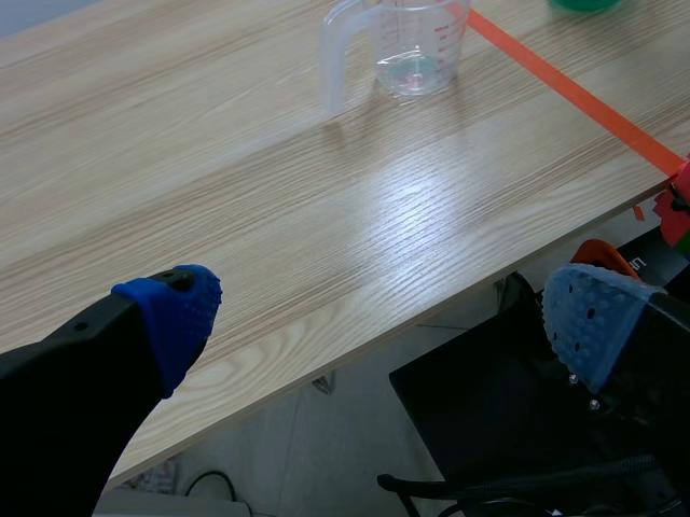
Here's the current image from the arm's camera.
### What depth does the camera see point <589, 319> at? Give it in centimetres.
Roughly 9.4 cm

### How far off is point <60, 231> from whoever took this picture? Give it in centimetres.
Roughly 35.4 cm

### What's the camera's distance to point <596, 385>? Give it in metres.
Roughly 0.092 m

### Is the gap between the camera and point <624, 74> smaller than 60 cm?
Yep

